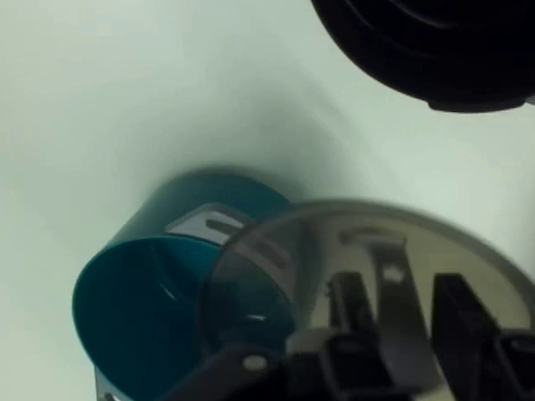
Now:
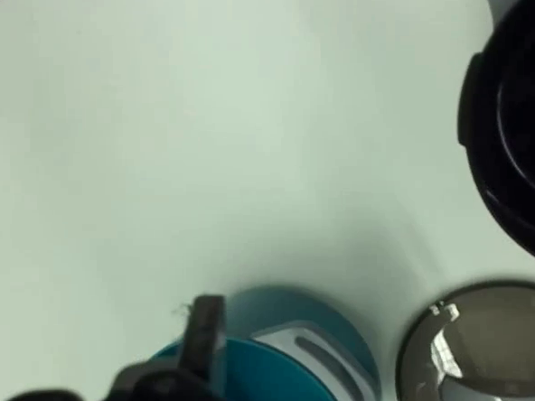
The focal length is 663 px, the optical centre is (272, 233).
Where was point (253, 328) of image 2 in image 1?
[166, 221]
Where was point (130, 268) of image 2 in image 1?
[53, 191]
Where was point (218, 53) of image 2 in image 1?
out of view
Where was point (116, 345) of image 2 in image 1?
[66, 268]
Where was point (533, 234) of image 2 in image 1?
[404, 60]
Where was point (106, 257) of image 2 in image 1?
[27, 186]
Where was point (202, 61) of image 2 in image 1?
out of view
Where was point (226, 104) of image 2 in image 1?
[92, 2]
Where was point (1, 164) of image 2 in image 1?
out of view
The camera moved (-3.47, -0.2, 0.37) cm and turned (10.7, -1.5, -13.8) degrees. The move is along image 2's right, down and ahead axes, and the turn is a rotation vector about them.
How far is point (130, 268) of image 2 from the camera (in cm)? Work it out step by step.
Match in image 1: (53, 191)
Lens distortion: small
Corrected for the turn = (53, 191) rotated by (-10.7, 1.5, 13.8) degrees = (74, 265)
Disparity in x = 74 - 130 = -56 px
Pixels from centre = 74 - 272 = -198 px
Depth = (focal length * move right - pixels from centre * move ahead) / disparity = (663 * (-3.47) - (-198) * 0.37) / (-56) = (-2300.61 - (-73.26)) / (-56) = -2227.35 / (-56) = 39.8 cm
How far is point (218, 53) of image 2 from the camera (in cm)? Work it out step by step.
Match in image 1: out of view, so can't triangulate
Depth by eye ~ 34.7 cm
